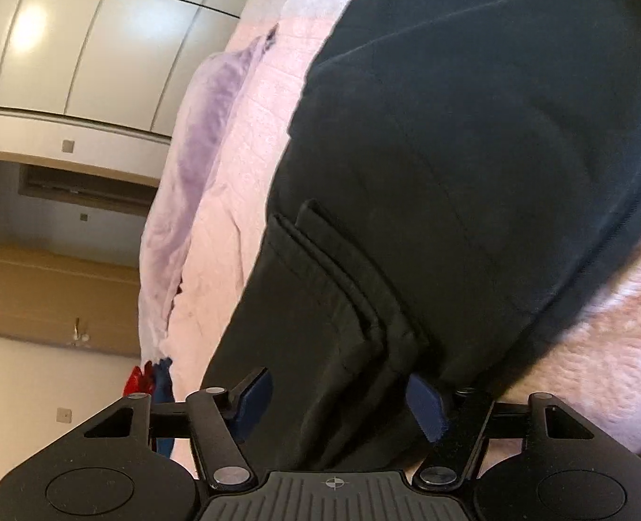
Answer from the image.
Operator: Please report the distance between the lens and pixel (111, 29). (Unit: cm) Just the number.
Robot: 147.7
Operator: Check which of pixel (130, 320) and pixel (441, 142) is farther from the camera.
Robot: pixel (130, 320)
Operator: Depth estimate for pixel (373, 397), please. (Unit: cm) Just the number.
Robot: 16.2
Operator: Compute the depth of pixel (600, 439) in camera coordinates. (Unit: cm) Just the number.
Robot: 5.2
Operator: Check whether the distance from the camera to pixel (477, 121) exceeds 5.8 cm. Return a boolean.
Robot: true
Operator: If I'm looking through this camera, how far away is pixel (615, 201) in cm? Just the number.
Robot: 8.8
